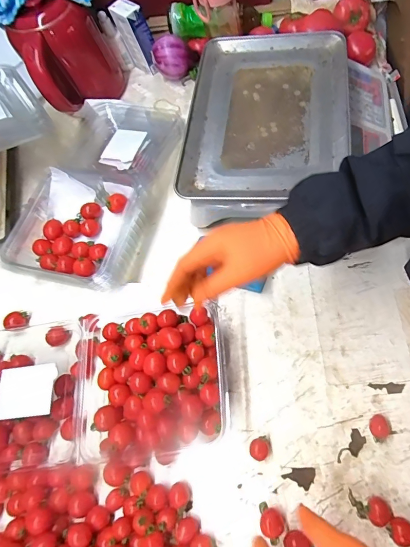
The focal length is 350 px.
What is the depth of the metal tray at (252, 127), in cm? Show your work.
Edge pixels: (186, 124), (350, 124)
True size ≈ 25.4 cm
Size in pixels = 350 − 186 = 164 px
Depth = focal length × true size ÷ size in pixels = 350 × 25.4 ÷ 164 = 54.2 cm
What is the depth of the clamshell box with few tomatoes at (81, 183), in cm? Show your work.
Edge pixels: (129, 103), (62, 283)
True size ≈ 33.6 cm
Size in pixels = √((129 − 62)² + (283 − 103)²) = 192 px
Depth = focal length × true size ÷ size in pixels = 350 × 33.6 ÷ 192 = 61.2 cm
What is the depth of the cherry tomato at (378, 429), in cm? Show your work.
Edge pixels: (380, 414), (380, 441)
True size ≈ 3.3 cm
Size in pixels = 441 − 414 = 27 px
Depth = focal length × true size ÷ size in pixels = 350 × 3.3 ÷ 27 = 42.8 cm
